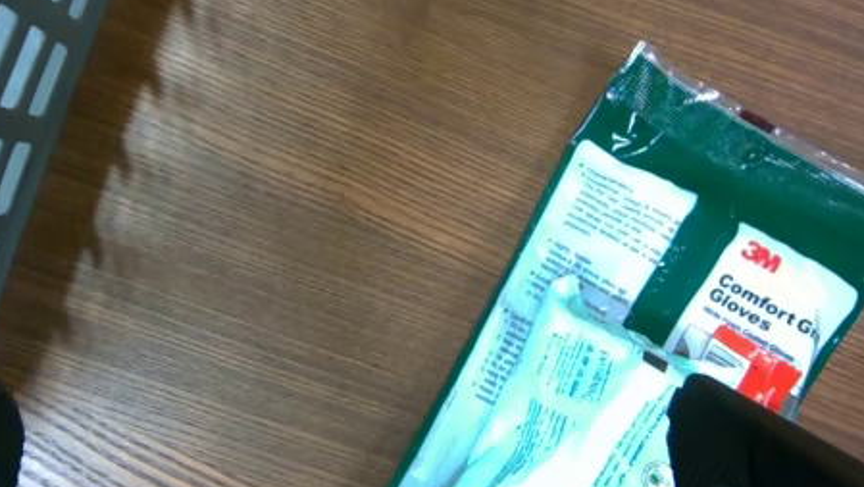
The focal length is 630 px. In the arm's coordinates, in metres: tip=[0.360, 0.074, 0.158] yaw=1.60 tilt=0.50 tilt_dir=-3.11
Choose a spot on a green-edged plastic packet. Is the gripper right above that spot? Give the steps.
Green-edged plastic packet: pixel (714, 230)
Spot straight below the gripper: (345, 289)
Offset right in the image ≈ 0.151 m
Offset up in the image ≈ 0.027 m
Image right, in the arm's axes = (cos(yaw), sin(yaw)) = (cos(1.60), sin(1.60)) = (-0.029, 1.000)
Image up, in the arm's axes = (-sin(yaw), cos(yaw)) = (-1.000, -0.029)
Move = offset right × image right + offset up × image up = 0.151 × (-0.029, 1.000) + 0.027 × (-1.000, -0.029) = (-0.031, 0.150) m
Target = tip + move = (0.360, 0.074) + (-0.031, 0.150) = (0.329, 0.224) m
Distance to move = √((-0.031)² + 0.150²) = 0.153 m
Lined up (within 0.02 m)? 0.153 ≥ 0.02, so no
